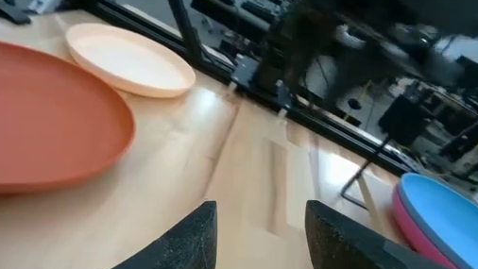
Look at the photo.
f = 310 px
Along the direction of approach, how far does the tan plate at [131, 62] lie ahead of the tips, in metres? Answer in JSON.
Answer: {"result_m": 0.392}
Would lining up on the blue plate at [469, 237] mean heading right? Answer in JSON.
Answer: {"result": true}
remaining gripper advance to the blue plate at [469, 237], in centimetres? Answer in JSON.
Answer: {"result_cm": 20.9}
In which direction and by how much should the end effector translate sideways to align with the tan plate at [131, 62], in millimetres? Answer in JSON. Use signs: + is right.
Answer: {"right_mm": -171}
